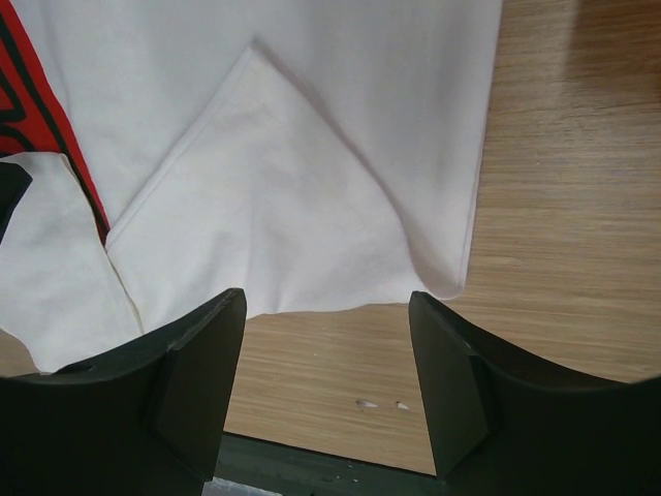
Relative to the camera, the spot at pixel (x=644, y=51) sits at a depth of 5.4 in.
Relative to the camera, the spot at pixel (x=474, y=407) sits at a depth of 3.2 in.
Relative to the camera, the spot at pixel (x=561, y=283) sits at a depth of 7.9 in.
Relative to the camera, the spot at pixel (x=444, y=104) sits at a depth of 6.4 in.
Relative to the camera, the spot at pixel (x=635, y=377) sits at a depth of 8.8 in.
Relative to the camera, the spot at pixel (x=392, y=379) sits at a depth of 11.2 in.
